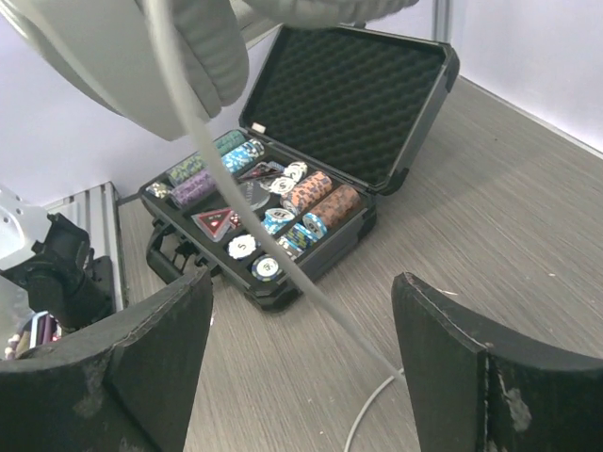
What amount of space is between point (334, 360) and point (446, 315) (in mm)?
374

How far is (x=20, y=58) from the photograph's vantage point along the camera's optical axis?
61.5cm

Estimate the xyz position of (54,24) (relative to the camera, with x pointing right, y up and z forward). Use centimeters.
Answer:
(-5.9, 4.9, 9.9)

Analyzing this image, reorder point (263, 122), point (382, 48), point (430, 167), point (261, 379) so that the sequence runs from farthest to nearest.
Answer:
point (263, 122) → point (430, 167) → point (382, 48) → point (261, 379)

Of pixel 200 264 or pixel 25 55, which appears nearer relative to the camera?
pixel 200 264

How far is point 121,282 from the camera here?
0.590 meters

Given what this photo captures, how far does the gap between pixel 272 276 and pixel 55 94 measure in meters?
0.486

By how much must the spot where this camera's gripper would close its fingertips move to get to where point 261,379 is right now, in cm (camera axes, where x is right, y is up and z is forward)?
(-4.4, -15.0, 30.1)

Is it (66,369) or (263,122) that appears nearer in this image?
(66,369)

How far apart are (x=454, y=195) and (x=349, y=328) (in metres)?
0.271

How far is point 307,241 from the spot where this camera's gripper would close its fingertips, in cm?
35.5

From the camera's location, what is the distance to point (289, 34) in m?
0.711

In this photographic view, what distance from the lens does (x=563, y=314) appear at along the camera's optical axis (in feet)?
1.425

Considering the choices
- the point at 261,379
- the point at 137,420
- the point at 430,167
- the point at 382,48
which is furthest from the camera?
the point at 430,167

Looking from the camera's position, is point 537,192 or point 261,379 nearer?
point 261,379

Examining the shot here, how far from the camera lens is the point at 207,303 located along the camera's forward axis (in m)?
0.144

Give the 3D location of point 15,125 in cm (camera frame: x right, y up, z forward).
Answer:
(-46.4, 16.3, 66.6)

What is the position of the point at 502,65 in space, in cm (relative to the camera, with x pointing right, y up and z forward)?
(36.7, 29.2, 73.3)

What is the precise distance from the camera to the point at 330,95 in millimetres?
646

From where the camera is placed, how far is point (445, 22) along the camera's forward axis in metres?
0.815

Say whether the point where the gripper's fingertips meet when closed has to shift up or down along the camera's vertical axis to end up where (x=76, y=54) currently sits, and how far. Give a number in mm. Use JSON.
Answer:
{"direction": "up", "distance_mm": 64}

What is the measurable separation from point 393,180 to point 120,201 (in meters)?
0.502

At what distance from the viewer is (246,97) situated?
0.768 metres

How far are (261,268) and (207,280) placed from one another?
356mm

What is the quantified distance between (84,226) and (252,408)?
0.464 m

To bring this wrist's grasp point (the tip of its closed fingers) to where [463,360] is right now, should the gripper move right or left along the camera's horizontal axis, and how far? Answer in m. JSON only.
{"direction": "right", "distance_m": 0.033}

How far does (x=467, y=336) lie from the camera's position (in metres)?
0.084
